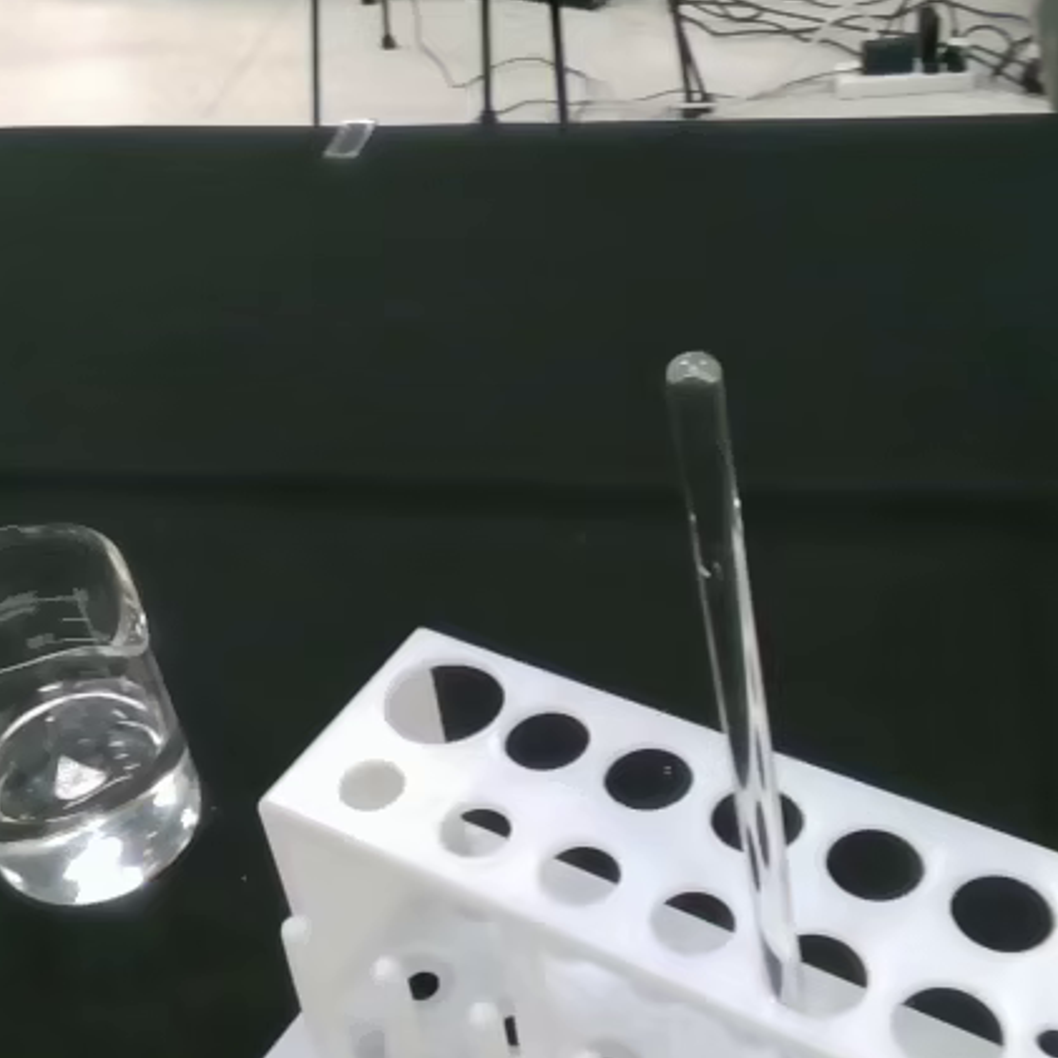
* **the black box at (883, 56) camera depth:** 259.3 centimetres
